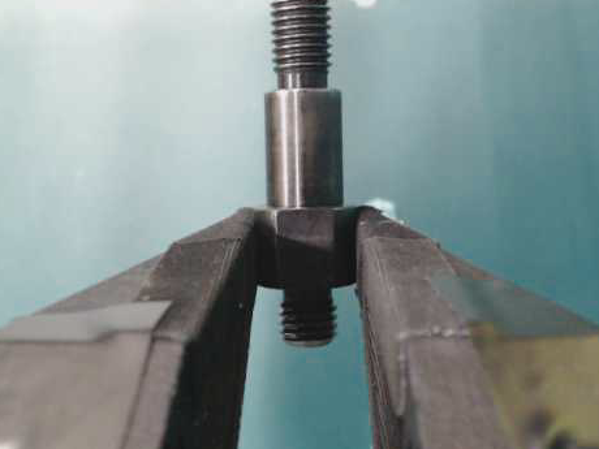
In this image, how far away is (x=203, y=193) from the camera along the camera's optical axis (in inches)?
10.82

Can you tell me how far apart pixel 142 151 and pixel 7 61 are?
61 millimetres

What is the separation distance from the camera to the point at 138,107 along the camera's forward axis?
290 mm

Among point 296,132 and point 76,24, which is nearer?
point 296,132

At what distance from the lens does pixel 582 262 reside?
259mm

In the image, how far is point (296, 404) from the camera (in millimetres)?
251

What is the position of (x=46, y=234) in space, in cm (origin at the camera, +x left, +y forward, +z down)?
(8.2, 27.7, 0.3)

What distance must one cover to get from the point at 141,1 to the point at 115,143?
0.179 feet

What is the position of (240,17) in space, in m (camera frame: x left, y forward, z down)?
(0.021, 0.295, -0.072)

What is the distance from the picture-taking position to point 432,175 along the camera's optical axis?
270mm

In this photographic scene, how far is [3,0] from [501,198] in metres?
0.190

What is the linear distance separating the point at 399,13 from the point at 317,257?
15.2 cm

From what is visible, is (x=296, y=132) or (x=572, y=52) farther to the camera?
(x=572, y=52)

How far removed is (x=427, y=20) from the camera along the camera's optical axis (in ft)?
0.926

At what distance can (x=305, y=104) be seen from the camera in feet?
0.528

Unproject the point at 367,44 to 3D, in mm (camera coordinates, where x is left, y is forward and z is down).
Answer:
(-23, 283, -60)

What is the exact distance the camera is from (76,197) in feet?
0.923

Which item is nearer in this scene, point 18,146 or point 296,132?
point 296,132

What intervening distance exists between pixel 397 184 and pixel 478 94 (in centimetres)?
4.1

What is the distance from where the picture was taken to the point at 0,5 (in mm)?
306

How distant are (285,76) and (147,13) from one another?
0.500ft
